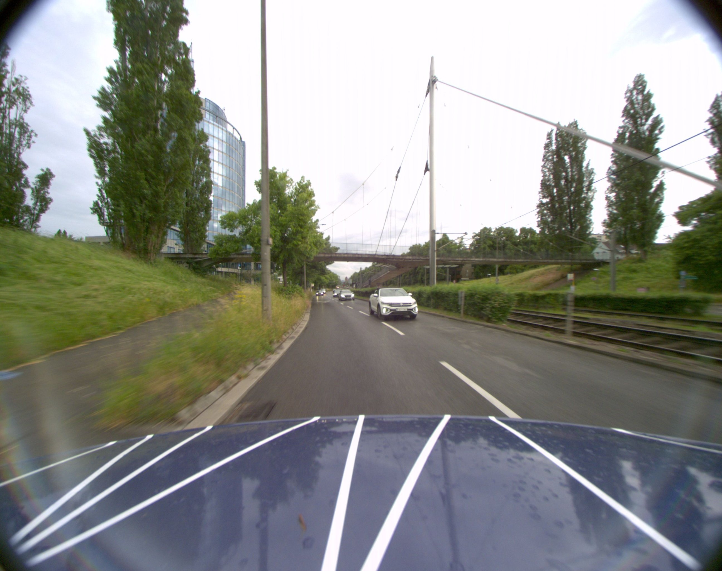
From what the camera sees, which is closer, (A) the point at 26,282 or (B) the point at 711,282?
(A) the point at 26,282

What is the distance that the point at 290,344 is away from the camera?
24.3 feet

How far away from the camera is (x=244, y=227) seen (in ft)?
59.6

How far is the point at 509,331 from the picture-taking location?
10053mm

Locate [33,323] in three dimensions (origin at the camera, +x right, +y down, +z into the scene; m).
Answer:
(-7.32, 0.79, 5.64)

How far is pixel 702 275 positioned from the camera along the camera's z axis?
2540cm

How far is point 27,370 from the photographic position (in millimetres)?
4469

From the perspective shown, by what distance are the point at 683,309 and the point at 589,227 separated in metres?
43.4

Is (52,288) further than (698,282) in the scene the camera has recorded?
No

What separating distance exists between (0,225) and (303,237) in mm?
29660

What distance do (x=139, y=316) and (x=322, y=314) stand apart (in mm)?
9577

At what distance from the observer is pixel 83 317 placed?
20.6 ft

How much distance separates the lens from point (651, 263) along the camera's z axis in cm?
3458

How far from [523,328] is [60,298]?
53.7 feet

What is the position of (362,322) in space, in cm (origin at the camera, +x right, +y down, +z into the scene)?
(1, 162, 1205)

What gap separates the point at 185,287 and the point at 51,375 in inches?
483

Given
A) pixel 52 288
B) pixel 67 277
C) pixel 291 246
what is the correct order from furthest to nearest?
pixel 291 246
pixel 67 277
pixel 52 288

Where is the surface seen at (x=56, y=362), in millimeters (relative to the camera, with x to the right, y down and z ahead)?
(-6009, 1442, 4980)

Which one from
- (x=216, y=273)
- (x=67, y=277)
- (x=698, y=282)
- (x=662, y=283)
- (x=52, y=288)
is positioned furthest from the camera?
(x=662, y=283)

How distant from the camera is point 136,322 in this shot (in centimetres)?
794

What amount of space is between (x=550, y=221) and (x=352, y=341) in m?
58.6

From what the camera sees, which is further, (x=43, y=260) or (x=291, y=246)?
(x=291, y=246)

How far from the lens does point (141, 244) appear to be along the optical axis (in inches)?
664
